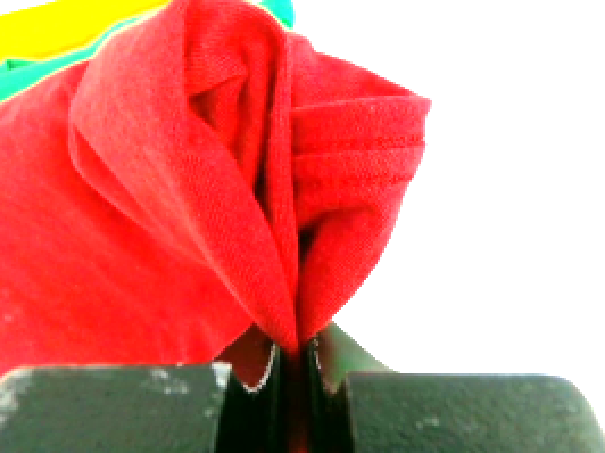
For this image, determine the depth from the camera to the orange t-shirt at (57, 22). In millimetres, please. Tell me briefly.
Around 236 mm.
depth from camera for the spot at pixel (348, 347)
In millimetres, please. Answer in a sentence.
It's about 95 mm away.
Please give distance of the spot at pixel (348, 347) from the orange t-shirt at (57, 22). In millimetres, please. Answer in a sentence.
It's about 256 mm.
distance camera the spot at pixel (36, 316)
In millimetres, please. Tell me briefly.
Roughly 166 mm from the viewpoint.
